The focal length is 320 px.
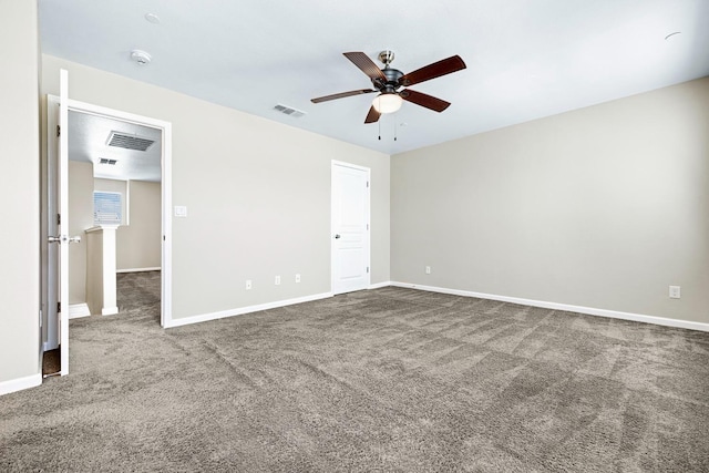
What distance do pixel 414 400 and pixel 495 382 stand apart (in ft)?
2.09

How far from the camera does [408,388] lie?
209 centimetres

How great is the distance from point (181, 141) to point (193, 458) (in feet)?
10.6

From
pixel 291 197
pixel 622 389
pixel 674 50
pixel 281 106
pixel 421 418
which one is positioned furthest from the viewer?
pixel 291 197

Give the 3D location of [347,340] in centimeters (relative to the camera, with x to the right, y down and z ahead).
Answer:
(-7, 99, 304)

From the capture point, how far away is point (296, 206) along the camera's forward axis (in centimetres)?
471

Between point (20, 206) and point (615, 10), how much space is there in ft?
13.8

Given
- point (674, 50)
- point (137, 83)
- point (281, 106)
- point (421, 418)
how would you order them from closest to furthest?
point (421, 418) → point (674, 50) → point (137, 83) → point (281, 106)

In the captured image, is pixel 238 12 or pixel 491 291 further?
pixel 491 291

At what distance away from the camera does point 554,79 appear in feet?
10.7

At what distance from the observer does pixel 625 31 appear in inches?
98.0

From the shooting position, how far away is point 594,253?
396 cm

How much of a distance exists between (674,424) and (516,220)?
10.6ft

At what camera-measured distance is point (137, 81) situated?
130 inches

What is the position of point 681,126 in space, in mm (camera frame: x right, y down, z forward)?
(3488, -1169, 3412)

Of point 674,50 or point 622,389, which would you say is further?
point 674,50

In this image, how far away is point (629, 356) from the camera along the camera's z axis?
266 centimetres

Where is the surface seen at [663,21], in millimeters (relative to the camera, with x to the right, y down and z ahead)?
(2292, -1597, 2379)

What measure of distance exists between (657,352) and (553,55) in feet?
8.91

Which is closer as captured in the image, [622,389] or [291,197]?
[622,389]

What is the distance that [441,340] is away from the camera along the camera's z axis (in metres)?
3.04

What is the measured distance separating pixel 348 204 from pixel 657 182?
4002 mm

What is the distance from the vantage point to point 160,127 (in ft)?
11.5
